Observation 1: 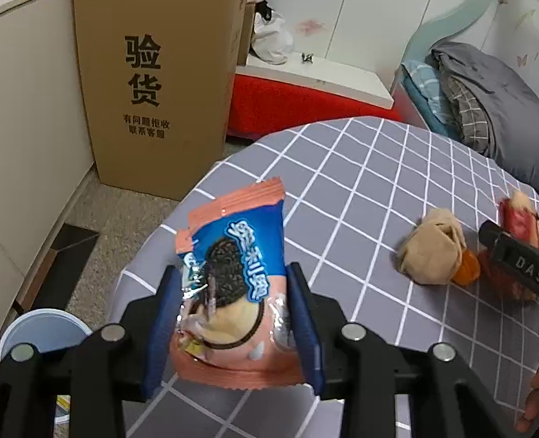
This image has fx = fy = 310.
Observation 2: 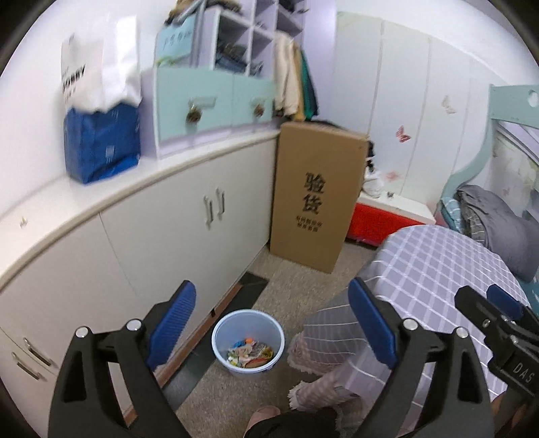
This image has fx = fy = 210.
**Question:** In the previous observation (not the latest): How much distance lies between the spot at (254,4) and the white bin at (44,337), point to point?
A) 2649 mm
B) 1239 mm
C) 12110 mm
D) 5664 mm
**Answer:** B

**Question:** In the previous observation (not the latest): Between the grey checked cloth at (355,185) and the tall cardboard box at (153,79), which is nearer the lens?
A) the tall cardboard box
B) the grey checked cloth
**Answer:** B

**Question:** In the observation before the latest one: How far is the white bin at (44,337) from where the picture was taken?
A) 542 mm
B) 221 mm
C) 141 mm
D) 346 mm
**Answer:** A

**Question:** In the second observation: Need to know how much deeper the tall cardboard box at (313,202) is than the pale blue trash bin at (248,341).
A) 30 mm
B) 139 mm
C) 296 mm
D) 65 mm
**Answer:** C

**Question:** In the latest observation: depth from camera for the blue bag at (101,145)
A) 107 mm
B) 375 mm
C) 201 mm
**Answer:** B

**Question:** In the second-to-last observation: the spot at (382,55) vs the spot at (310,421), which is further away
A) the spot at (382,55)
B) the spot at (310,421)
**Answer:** A

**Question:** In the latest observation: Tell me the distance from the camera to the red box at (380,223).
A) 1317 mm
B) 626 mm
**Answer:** A

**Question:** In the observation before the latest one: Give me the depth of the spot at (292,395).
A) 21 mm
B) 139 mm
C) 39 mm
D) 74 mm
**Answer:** B

